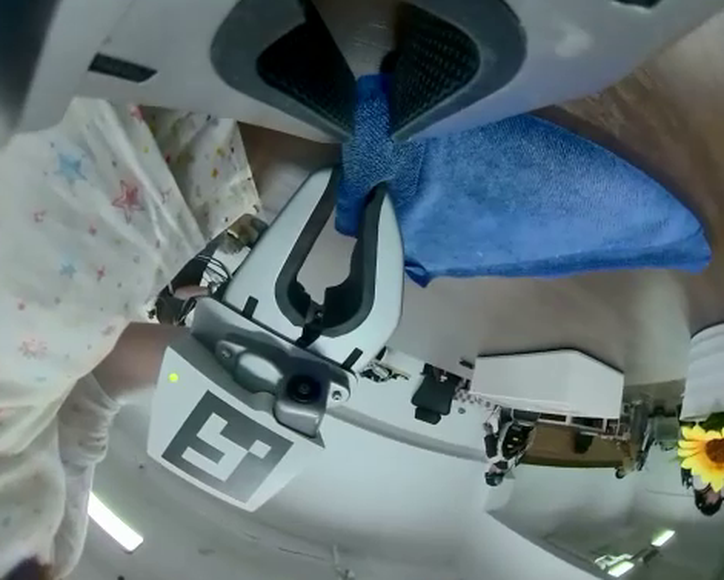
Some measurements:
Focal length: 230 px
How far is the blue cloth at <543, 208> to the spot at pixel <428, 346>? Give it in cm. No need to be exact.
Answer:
53 cm
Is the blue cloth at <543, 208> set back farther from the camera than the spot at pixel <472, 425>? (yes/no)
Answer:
No
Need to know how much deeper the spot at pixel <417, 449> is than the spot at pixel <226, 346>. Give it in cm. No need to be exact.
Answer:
246 cm
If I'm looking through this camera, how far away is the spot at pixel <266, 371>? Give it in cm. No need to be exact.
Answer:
12 cm
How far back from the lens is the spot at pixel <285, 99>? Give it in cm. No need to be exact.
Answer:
6 cm
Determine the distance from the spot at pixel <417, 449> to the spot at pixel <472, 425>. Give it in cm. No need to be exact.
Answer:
82 cm
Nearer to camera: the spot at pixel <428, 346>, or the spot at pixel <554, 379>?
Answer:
The spot at pixel <554, 379>
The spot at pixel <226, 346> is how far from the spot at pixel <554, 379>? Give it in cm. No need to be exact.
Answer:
41 cm
